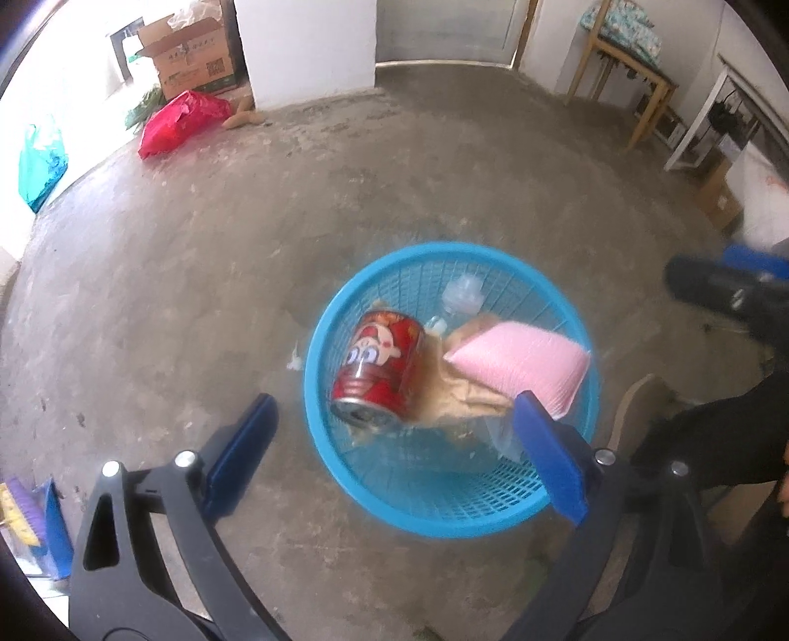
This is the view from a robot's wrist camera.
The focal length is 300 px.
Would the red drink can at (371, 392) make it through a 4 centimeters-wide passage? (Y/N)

N

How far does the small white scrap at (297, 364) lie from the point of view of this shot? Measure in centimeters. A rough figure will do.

43 centimeters

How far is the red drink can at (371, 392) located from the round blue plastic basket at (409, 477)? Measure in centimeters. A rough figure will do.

14 centimeters

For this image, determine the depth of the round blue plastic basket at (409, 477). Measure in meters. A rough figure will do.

0.28 meters

